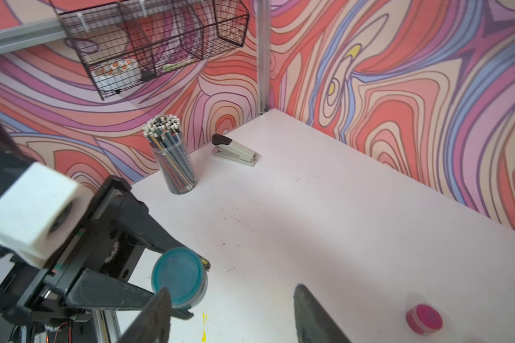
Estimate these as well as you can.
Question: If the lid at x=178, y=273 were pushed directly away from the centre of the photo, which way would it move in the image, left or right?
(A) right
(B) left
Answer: B

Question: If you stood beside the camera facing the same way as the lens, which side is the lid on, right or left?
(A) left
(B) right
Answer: A

